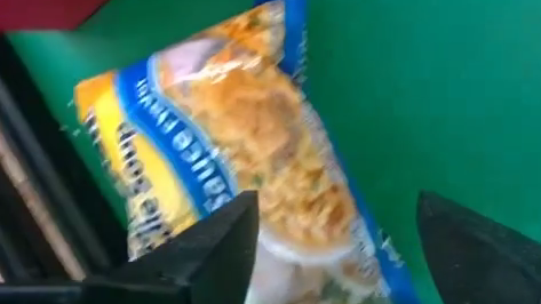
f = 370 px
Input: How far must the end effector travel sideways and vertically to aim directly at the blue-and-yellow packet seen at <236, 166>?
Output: 34 mm left and 4 mm up
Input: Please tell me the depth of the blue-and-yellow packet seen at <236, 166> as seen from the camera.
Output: 127 mm
